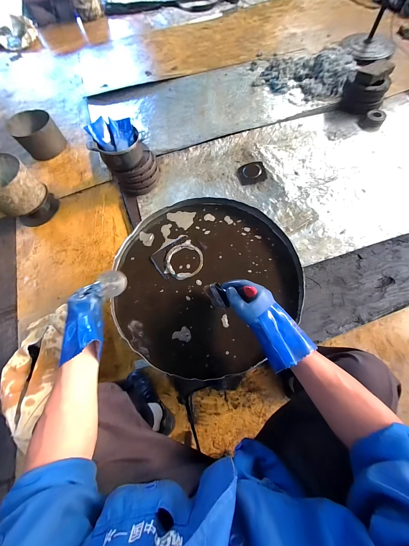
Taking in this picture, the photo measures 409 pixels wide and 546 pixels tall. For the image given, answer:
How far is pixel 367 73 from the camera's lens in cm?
129.1

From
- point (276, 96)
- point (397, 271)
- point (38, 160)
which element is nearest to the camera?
point (397, 271)

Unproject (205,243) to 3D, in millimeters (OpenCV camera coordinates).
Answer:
(3, -98, 689)

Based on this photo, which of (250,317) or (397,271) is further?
(397,271)

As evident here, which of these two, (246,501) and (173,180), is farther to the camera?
(173,180)

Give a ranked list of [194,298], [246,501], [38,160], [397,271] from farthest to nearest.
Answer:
[38,160]
[397,271]
[194,298]
[246,501]

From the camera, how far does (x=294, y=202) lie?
3.872 feet

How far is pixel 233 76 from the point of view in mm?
1714

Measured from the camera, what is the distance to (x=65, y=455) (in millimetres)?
343

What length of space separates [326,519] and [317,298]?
2.639 feet

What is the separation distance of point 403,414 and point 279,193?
3.815 ft

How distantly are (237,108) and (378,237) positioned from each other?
134.2 centimetres

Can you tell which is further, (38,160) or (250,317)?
(38,160)

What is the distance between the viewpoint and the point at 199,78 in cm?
175.6

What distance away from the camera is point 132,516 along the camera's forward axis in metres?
0.26

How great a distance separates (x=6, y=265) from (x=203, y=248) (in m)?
1.19

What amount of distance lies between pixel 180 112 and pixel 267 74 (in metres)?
0.79

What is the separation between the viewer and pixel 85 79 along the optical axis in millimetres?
1868

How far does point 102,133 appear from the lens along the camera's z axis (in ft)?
3.51

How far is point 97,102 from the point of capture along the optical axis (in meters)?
1.75

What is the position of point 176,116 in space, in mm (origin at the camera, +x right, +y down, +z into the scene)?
(-212, -1196, 1602)

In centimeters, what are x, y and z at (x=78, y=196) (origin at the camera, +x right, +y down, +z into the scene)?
(-81.2, -49.3, 134.2)

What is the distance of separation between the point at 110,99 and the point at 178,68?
26.96 inches
